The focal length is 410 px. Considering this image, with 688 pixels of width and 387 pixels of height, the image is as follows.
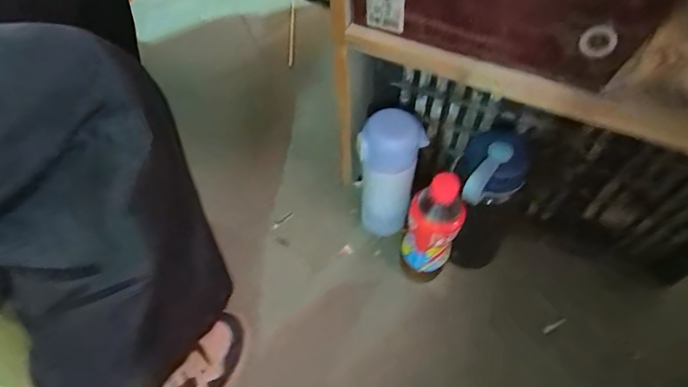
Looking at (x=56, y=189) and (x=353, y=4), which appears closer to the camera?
(x=56, y=189)

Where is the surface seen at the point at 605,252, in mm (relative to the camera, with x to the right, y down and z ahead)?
(416, 94, 645)

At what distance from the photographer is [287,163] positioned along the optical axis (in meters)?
0.730

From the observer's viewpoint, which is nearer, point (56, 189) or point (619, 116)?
point (56, 189)

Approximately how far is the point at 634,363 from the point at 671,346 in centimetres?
5.4

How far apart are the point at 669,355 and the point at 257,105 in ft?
2.455

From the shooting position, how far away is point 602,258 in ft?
2.133

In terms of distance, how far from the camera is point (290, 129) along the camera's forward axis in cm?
76.5

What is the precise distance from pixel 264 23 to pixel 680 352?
0.983 meters

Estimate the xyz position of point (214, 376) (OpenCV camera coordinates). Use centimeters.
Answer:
(-15.8, 22.3, 50.3)

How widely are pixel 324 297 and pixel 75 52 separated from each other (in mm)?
461

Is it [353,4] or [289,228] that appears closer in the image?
[353,4]

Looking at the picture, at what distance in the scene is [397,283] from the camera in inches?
24.49

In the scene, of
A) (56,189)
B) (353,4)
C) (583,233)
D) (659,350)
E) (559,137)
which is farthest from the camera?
(583,233)

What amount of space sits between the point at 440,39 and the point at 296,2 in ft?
2.249

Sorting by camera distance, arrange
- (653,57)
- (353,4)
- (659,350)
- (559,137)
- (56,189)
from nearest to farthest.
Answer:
(56,189), (653,57), (353,4), (559,137), (659,350)

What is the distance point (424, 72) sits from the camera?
48.9 centimetres

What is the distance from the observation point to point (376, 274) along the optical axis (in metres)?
0.632

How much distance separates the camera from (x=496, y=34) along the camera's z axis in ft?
1.253

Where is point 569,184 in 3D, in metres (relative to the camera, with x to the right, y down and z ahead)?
(0.298, -0.011, 0.535)

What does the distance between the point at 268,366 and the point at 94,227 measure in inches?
15.21

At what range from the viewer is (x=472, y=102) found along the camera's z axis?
502 millimetres

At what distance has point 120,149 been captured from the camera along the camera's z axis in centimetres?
31.1
